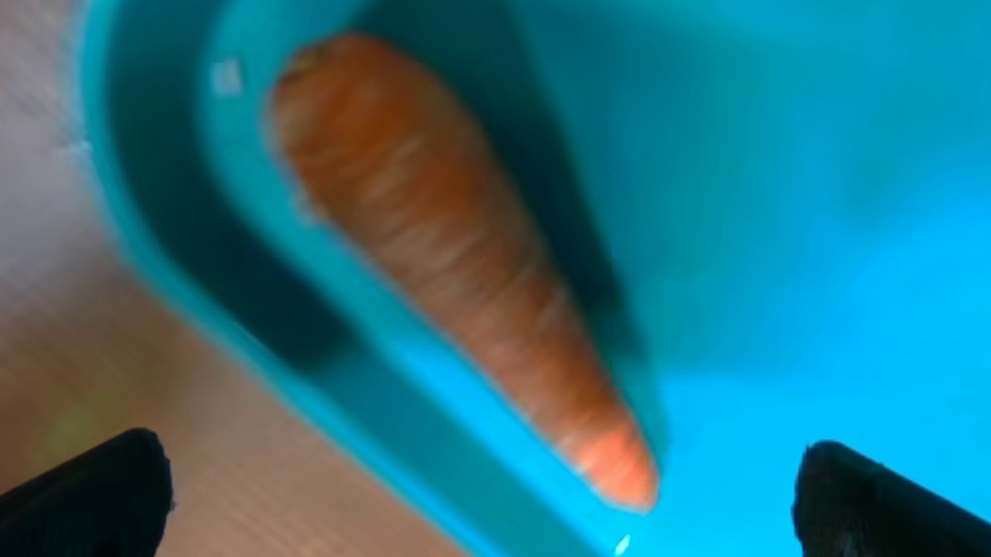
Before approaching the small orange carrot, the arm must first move thirteen millimetres left and forty-four millimetres up.
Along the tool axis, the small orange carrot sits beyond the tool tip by fourteen millimetres.
